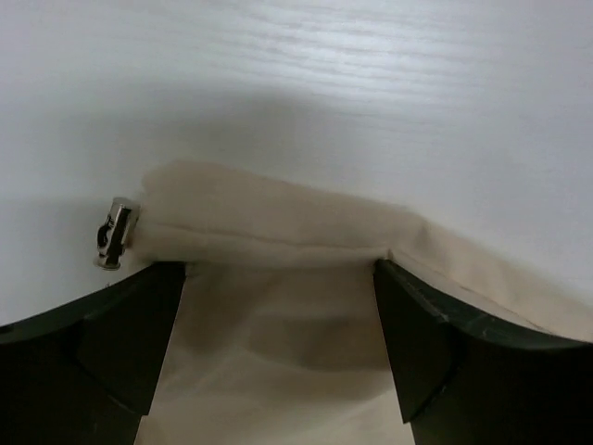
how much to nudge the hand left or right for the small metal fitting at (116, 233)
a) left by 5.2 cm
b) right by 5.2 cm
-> a
